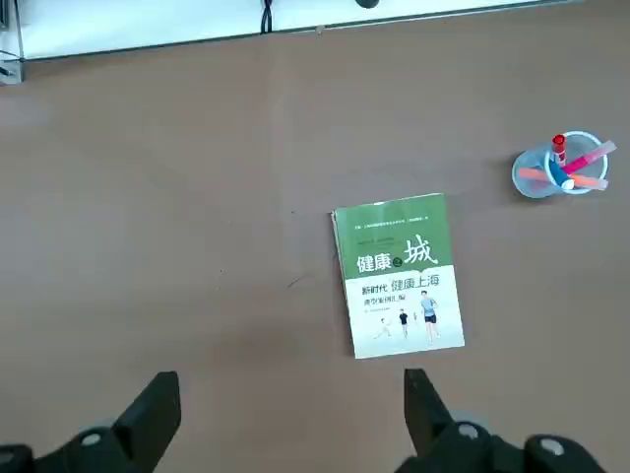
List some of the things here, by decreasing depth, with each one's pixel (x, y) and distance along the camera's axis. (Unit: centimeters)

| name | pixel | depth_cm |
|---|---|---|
| green and white book | [395, 257] | 59.8 |
| clear blue plastic cup | [578, 143] | 56.7 |
| orange marker | [580, 180] | 56.0 |
| blue marker | [559, 176] | 56.0 |
| pink marker | [608, 147] | 54.4 |
| red marker | [559, 141] | 53.7 |

